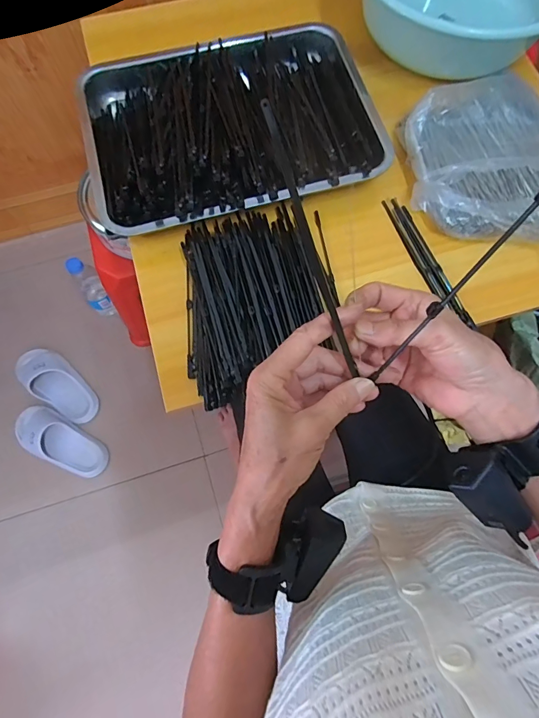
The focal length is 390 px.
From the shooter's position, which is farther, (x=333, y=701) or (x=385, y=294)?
(x=385, y=294)

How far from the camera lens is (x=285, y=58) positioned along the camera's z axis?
0.503 m

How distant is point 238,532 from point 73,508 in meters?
0.765

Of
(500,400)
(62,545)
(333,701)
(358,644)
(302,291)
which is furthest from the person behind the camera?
(62,545)

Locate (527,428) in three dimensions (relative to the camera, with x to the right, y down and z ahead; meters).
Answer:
(0.173, 0.046, 0.263)

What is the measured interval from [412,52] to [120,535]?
991mm

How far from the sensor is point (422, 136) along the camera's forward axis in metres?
0.467

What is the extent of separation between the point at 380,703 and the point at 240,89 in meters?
0.582

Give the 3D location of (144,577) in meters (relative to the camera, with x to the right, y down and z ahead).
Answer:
(-0.267, 0.468, 0.838)

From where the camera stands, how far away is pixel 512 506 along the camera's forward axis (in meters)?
0.274

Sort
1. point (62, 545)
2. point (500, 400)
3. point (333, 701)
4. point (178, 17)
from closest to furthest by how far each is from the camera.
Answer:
point (333, 701) < point (500, 400) < point (178, 17) < point (62, 545)

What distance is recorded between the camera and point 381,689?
0.629ft

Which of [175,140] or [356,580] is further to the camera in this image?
[175,140]

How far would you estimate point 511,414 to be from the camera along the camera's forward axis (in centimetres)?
26.3

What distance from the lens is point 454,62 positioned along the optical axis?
484 mm

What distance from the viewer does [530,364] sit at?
0.578 m

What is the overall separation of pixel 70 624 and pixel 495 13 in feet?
4.137

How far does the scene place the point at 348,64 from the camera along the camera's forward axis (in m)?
0.486

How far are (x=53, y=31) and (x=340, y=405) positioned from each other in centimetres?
79.2

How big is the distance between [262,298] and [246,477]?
225 millimetres

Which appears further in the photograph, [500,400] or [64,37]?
[64,37]

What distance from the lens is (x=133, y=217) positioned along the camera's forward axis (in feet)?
1.456

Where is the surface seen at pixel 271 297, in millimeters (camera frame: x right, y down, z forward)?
(2, -66, 423)
